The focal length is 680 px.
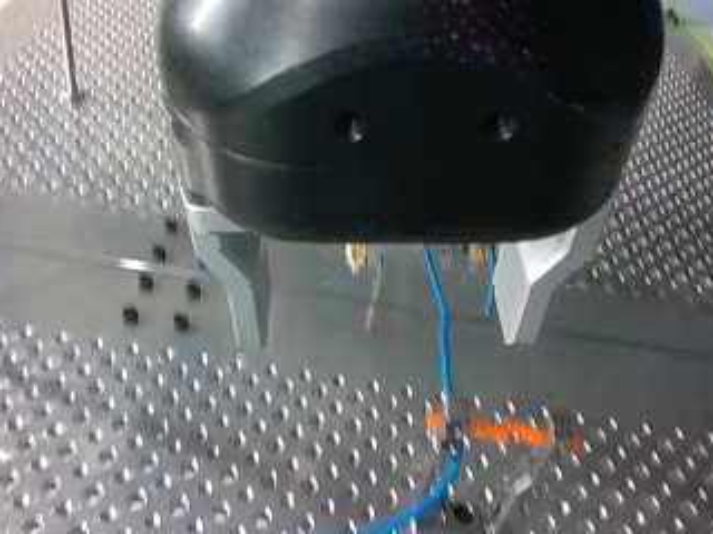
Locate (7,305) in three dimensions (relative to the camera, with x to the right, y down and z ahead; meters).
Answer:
(-0.206, 0.023, 0.393)

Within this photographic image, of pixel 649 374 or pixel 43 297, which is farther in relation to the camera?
pixel 649 374

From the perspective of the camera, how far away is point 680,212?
59.5 cm

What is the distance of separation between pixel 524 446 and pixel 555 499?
33 millimetres

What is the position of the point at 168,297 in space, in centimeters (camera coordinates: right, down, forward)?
(-11.8, 1.9, 42.0)

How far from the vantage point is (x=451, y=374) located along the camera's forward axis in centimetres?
40.8

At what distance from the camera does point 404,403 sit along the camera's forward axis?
1.262 feet

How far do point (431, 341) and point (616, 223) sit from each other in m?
0.231

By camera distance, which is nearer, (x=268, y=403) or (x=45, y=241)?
(x=268, y=403)

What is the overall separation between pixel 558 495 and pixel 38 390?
0.277 meters

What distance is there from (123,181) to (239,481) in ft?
0.888

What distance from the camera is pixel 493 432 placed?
37.9 centimetres

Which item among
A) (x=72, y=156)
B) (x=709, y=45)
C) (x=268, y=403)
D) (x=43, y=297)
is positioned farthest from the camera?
(x=709, y=45)

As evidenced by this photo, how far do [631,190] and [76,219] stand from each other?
0.462 metres

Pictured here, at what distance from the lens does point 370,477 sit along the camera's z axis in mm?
346

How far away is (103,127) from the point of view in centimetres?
55.6

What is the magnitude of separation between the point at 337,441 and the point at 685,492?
0.188 m

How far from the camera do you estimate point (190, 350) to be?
389 millimetres

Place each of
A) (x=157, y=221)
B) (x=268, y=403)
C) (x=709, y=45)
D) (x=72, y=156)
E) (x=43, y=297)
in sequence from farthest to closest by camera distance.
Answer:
1. (x=709, y=45)
2. (x=72, y=156)
3. (x=157, y=221)
4. (x=43, y=297)
5. (x=268, y=403)

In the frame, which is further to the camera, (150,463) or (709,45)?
(709,45)

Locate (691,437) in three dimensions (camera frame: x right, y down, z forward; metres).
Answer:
(0.195, 0.099, 0.401)

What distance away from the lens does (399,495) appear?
0.339m

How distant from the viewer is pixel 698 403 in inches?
16.63
